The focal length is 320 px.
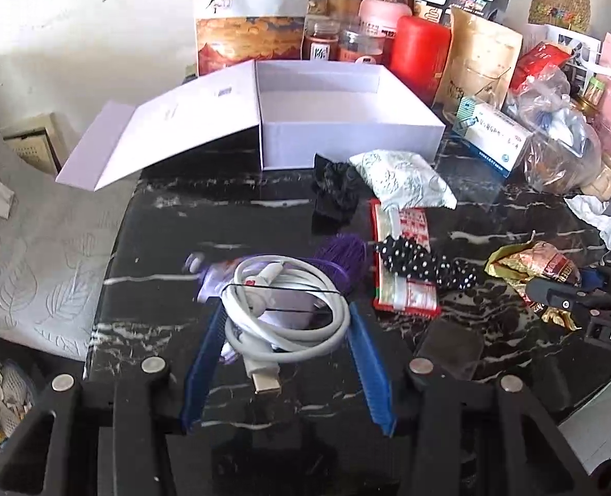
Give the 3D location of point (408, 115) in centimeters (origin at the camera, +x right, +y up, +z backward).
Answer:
(15.8, 19.7, -43.2)

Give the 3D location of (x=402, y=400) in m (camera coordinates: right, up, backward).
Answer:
(0.024, -0.038, -0.070)

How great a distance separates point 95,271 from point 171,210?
409mm

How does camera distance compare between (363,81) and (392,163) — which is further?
(363,81)

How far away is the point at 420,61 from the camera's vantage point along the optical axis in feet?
1.505

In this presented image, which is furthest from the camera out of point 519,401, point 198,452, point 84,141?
point 84,141

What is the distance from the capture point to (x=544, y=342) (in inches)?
9.23

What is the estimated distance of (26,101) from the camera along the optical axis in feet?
1.845

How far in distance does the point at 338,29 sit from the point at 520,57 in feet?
1.312

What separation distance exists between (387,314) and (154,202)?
10.01 inches

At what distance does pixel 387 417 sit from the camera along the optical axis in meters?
0.069

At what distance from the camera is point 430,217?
329 millimetres

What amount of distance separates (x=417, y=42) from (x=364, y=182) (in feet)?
1.016

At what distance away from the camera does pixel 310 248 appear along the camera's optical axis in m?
0.288

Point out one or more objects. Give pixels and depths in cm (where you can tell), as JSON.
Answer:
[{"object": "purple tassel", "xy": [342, 255], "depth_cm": 27.7}, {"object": "black marble table", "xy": [189, 236], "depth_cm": 28.3}, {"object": "open white box", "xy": [344, 116]}, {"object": "coiled white cable", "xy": [286, 310]}]

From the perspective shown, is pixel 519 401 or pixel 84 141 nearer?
pixel 519 401

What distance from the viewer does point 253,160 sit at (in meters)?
0.365

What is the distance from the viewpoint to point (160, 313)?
231 mm
